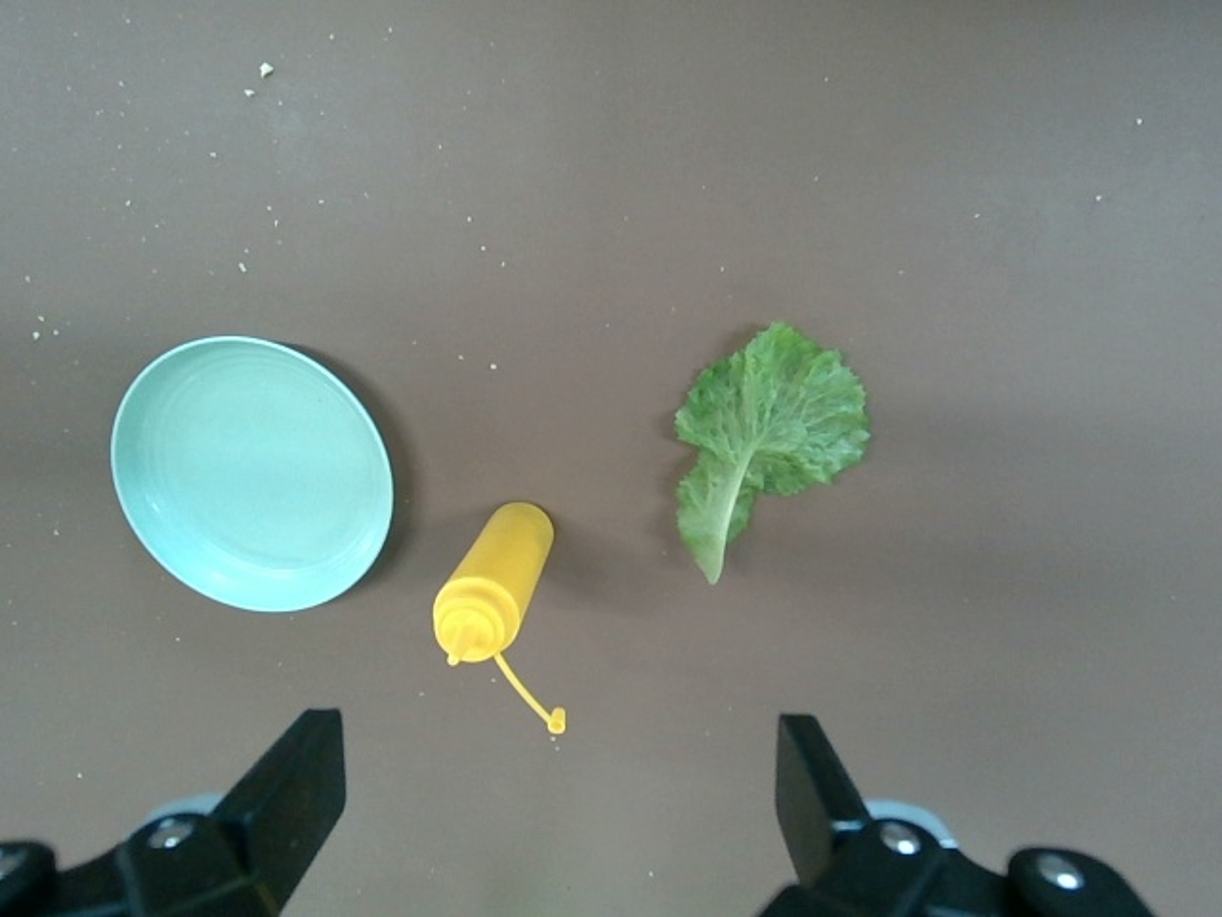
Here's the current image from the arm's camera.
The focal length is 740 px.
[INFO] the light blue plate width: 8 inches
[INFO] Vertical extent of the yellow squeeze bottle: 6 inches
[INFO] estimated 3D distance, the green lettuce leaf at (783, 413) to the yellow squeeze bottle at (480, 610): 9 inches
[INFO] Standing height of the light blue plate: 1 inch
